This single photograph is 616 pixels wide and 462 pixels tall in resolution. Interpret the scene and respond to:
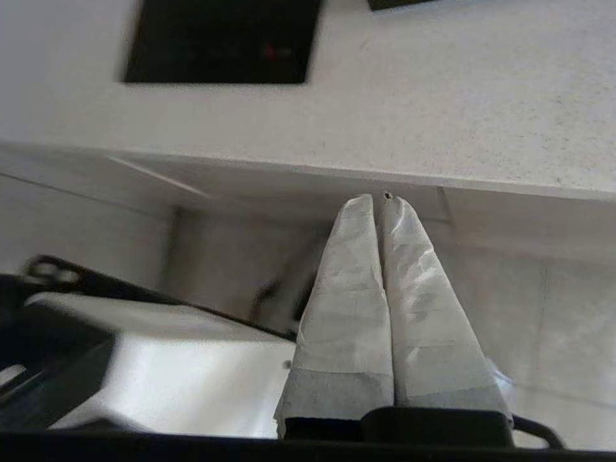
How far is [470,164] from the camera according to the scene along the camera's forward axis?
0.416 m

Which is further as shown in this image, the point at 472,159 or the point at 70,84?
the point at 70,84

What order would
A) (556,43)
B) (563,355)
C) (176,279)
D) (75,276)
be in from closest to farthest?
(556,43) < (75,276) < (563,355) < (176,279)

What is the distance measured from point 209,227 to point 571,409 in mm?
1038

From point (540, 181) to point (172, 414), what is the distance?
1.277 ft

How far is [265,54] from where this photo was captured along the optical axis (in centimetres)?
54.6

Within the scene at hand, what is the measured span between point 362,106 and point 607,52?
24.9cm

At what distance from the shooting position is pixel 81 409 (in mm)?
287

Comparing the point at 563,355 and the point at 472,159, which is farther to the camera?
the point at 563,355

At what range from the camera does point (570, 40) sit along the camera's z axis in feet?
1.298

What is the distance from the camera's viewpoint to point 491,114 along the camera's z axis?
0.415 meters

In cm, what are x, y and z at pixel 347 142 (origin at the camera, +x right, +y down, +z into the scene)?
(4.5, -10.2, 47.7)

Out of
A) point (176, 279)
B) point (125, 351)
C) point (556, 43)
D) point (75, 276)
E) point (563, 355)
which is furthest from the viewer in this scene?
point (176, 279)

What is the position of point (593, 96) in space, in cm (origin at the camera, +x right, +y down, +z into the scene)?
(27.6, -13.0, 37.9)

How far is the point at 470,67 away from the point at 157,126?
429mm

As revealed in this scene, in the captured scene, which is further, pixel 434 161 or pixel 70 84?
pixel 70 84

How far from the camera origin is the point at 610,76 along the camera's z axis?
0.376 meters

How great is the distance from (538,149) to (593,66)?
0.316 feet

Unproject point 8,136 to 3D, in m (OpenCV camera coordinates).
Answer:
(-0.534, -0.169, 0.761)

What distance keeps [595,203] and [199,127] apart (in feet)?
1.577

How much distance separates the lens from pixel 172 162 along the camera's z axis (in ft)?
1.951

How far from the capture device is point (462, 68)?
1.428 ft

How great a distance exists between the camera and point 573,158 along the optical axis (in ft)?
1.237
